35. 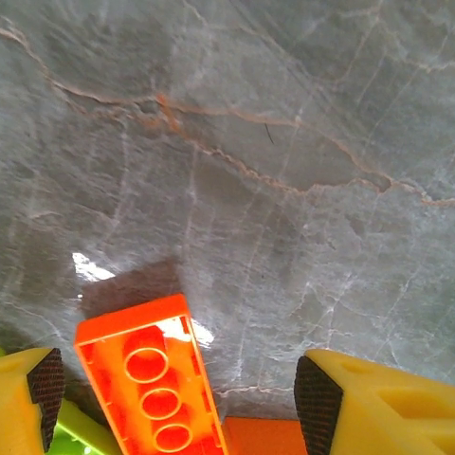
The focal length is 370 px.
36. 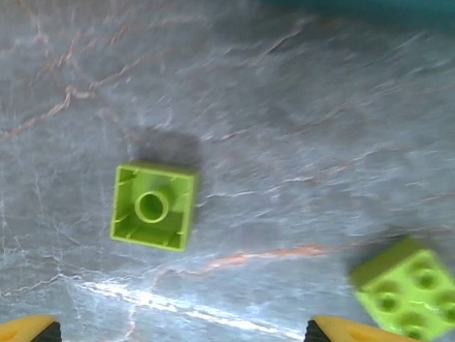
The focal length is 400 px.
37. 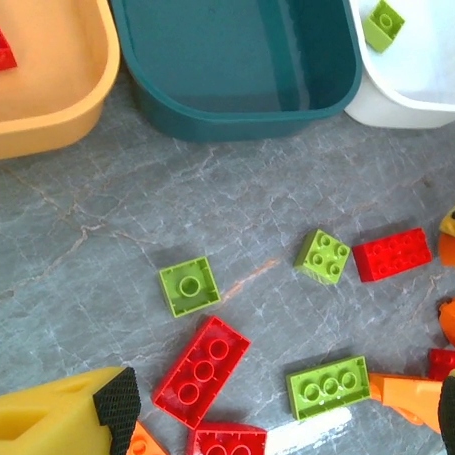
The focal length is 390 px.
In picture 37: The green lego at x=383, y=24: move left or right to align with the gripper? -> Left.
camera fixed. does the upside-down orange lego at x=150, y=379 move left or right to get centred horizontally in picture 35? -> Right.
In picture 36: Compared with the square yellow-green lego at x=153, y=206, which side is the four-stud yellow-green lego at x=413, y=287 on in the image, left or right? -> Right.
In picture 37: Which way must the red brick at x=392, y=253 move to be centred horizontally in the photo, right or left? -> Left.
